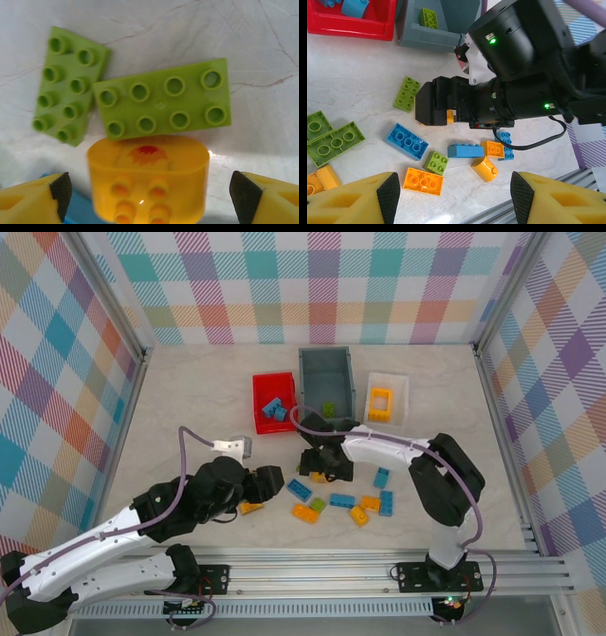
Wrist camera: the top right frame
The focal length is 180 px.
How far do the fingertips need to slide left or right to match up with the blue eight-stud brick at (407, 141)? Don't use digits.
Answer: Left by eight centimetres.
